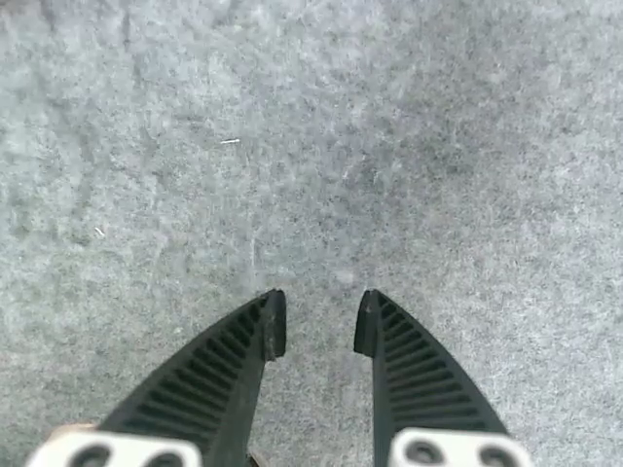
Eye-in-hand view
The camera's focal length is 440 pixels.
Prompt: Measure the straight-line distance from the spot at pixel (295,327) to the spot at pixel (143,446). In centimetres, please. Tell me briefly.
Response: Looks like 13.1 centimetres.

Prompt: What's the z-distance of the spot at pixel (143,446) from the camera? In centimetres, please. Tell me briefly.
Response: I'd say 7.0 centimetres.

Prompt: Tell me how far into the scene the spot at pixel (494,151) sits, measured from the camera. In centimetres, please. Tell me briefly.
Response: Looks like 19.6 centimetres.

